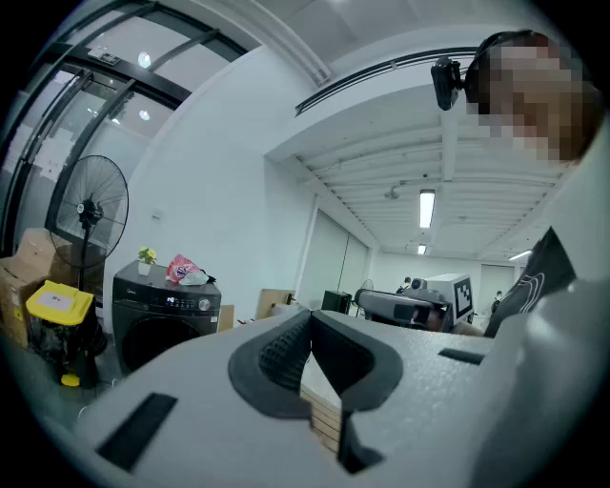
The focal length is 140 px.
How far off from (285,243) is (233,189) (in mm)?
1019

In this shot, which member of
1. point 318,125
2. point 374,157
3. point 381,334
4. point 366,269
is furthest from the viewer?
point 366,269

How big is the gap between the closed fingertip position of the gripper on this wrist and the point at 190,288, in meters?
0.890

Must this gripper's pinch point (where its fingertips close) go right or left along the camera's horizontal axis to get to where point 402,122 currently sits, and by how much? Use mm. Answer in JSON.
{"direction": "right", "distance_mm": 951}

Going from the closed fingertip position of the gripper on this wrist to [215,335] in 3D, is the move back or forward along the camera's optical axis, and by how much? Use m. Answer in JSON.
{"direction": "back", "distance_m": 0.046}

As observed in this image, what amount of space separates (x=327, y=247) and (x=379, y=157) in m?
2.044

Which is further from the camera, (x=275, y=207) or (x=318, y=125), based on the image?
(x=275, y=207)

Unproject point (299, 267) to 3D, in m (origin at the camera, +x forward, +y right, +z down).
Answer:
(2.331, -0.124, 0.422)

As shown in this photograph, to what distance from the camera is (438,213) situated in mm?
2170

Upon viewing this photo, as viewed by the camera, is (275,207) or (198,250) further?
(275,207)

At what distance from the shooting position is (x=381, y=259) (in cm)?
519.5

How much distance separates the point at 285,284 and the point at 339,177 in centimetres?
197.0

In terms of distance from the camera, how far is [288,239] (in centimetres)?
214.0

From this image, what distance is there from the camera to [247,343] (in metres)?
0.061

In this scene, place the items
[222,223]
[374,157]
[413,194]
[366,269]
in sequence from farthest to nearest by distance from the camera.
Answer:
[366,269]
[413,194]
[374,157]
[222,223]

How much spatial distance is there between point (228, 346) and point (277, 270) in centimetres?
202.5

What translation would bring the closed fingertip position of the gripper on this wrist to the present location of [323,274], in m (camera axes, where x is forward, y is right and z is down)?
(2.988, 0.350, 0.680)

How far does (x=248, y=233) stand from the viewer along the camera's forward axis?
1.651 m

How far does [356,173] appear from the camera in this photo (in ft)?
6.781

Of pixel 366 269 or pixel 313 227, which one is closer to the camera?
pixel 313 227

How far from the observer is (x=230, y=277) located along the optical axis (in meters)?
1.496

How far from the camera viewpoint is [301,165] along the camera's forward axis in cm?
211.2

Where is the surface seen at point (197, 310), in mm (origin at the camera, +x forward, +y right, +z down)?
(631, -599, 376)

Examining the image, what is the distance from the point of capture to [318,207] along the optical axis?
9.370ft

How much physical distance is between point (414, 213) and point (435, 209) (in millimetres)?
443

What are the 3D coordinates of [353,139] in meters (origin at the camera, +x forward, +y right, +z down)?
(1.488, 0.556, -1.243)

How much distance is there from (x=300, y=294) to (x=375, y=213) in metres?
2.389
